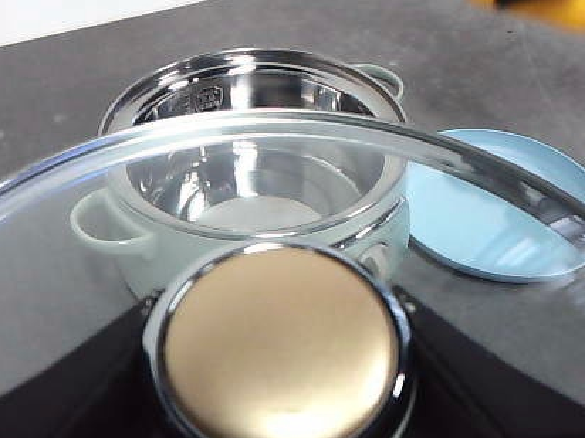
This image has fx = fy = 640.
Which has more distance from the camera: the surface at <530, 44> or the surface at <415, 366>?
The surface at <530, 44>, by depth.

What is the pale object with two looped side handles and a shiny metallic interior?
A cooking pot

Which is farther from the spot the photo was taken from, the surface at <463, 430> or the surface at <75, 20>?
It's the surface at <75, 20>.

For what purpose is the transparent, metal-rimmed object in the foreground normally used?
It is normally used to cover a pot or pan during cooking.

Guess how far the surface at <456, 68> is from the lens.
It's about 80 cm away.

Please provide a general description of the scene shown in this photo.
A transparent lid with a round, gold-coloured knob is held close to the camera, partly covering the view. Beyond it, a pale green pot with a shiny metal interior stands on a grey surface. A light blue round item lies to the right of the pot.

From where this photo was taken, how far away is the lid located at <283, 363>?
9 cm or so.

